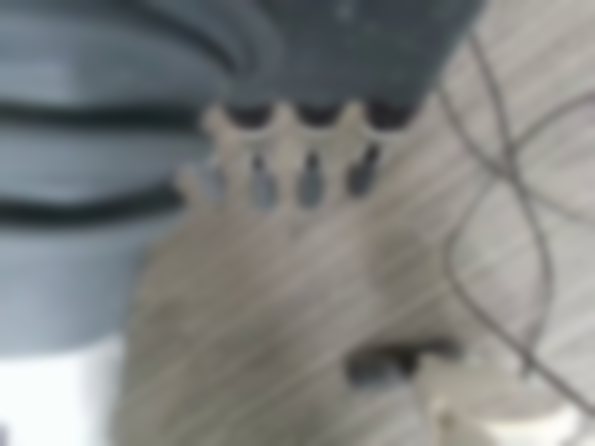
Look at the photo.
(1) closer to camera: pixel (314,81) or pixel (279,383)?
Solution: Pixel (314,81) sits closer.
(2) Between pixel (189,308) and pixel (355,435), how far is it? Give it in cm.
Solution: The distance is about 38.2 cm.
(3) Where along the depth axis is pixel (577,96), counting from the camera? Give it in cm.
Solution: The camera is 58.9 cm from pixel (577,96).
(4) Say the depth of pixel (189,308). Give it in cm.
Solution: Around 66.7 cm.
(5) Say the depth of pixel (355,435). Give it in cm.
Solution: I'd estimate 56.2 cm.
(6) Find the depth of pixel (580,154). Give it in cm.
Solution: 56.6 cm or so.
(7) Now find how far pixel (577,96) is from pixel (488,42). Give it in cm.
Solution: ~17.0 cm
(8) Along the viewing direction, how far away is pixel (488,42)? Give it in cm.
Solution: The camera is 64.3 cm from pixel (488,42).
